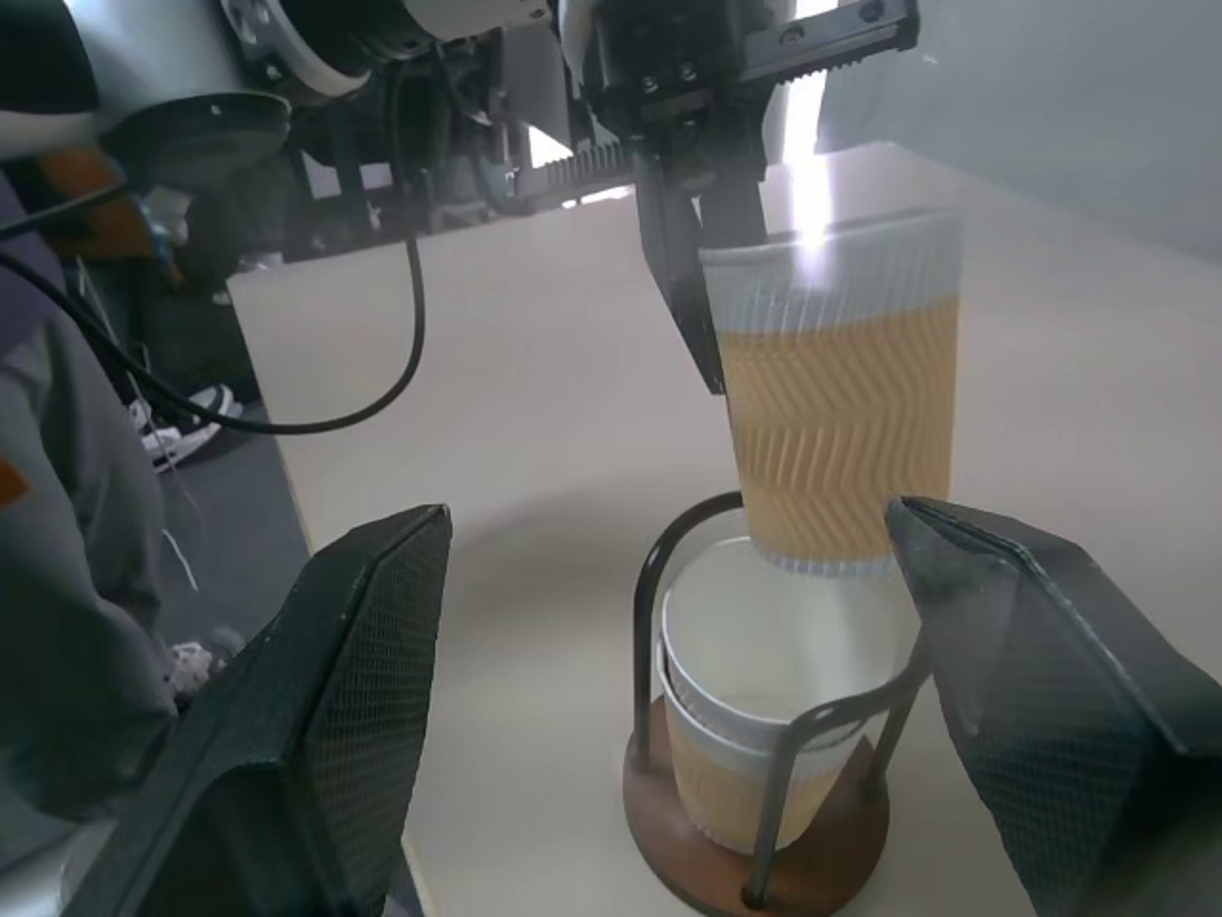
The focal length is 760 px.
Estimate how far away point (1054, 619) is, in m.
0.068
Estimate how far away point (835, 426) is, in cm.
18.6
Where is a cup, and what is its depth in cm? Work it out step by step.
Position in the image: (837, 323)
Edges: (729, 419), (955, 380)
Size in pixels = sqrt((955 - 729)^2 + (419 - 380)^2) = 229 px
Real size ≈ 5.7 cm
Depth = focal length * real size / size in pixels = 760 * 5.7 / 229 = 18.9 cm
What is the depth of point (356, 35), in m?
0.256
